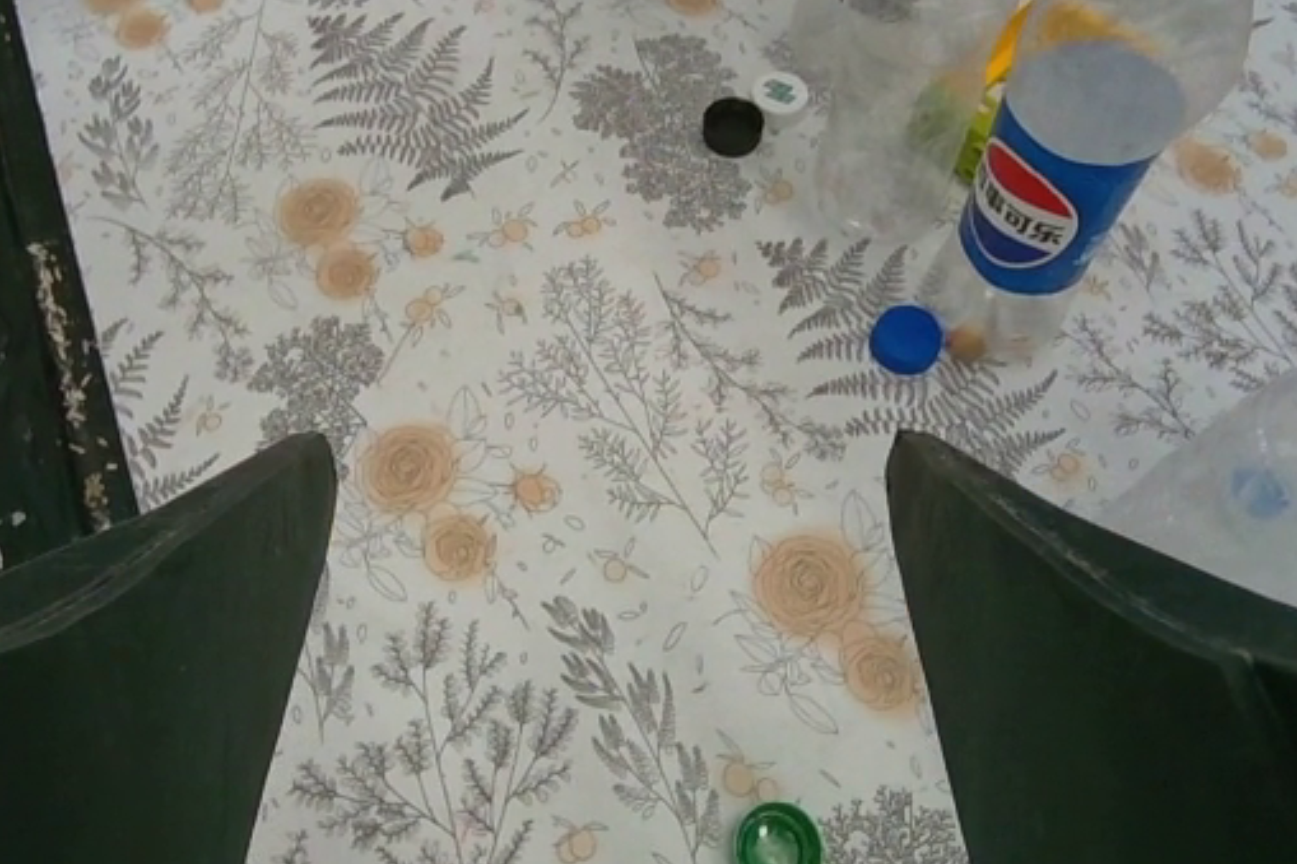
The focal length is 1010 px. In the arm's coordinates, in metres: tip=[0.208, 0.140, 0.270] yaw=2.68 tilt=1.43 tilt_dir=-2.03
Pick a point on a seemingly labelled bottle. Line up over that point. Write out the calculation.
Seemingly labelled bottle: pixel (1132, 49)
Where the gripper would land: (620, 748)
Gap right in the picture ≈ 0.149 m
Gap up in the picture ≈ 0.158 m
Picture right, in the arm's axes = (cos(yaw), sin(yaw)) = (cos(2.68), sin(2.68)) = (-0.895, 0.445)
Picture up, in the arm's axes = (-sin(yaw), cos(yaw)) = (-0.445, -0.895)
Move = gap right × picture right + gap up × picture up = 0.149 × (-0.895, 0.445) + 0.158 × (-0.445, -0.895) = (-0.204, -0.075) m
Goal = tip + move = (0.208, 0.140) + (-0.204, -0.075) = (0.004, 0.065) m
Distance to move = √((-0.204)² + (-0.075)²) = 0.217 m
Lined up already (within 0.02 m)? 0.217 ≥ 0.02, so no
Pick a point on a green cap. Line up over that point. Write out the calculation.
Green cap: pixel (775, 844)
Where the gripper would land: (620, 748)
Gap right in the picture ≈ 0.054 m
Gap up in the picture ≈ -0.032 m
Picture right, in the arm's axes = (cos(yaw), sin(yaw)) = (cos(2.68), sin(2.68)) = (-0.895, 0.445)
Picture up, in the arm's axes = (-sin(yaw), cos(yaw)) = (-0.445, -0.895)
Move = gap right × picture right + gap up × picture up = 0.054 × (-0.895, 0.445) + (-0.032) × (-0.445, -0.895) = (-0.034, 0.053) m
Goal = tip + move = (0.208, 0.140) + (-0.034, 0.053) = (0.174, 0.193) m
Distance to move = √((-0.034)² + 0.053²) = 0.063 m
Lined up already (within 0.02 m)? 0.063 ≥ 0.02, so no
